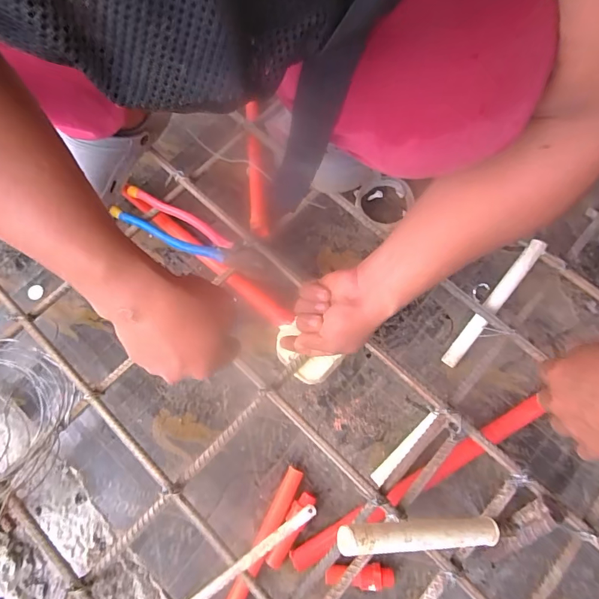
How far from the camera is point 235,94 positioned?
19.1cm

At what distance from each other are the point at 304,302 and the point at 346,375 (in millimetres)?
160

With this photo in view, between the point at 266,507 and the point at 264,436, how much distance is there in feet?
0.29

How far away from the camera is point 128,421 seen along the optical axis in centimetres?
58.9

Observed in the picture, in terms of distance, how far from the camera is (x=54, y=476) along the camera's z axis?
57.8cm

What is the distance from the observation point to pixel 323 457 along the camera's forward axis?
0.57 meters

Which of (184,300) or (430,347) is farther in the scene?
(430,347)

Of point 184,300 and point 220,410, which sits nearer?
point 184,300

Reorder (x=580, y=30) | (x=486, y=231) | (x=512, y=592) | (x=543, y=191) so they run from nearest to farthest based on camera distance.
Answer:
(x=580, y=30) → (x=543, y=191) → (x=486, y=231) → (x=512, y=592)

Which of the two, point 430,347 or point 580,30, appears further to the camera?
point 430,347

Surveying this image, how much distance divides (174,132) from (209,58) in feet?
2.00

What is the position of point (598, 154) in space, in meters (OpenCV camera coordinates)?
(0.208, -0.101, 0.294)

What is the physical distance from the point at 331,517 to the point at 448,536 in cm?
16.7

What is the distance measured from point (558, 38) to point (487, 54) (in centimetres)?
5.2

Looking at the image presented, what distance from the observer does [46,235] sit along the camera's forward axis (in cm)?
27.5

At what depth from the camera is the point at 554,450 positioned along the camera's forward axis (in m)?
0.56

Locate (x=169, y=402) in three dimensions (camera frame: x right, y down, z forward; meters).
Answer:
(-0.185, 0.146, 0.599)

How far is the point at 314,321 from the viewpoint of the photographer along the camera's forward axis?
486 millimetres

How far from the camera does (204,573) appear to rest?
0.53 metres

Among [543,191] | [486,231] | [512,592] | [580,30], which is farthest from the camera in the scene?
[512,592]

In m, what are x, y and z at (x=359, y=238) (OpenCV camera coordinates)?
(0.095, -0.098, 0.673)

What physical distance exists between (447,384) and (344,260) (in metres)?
0.24

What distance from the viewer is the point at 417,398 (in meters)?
0.59
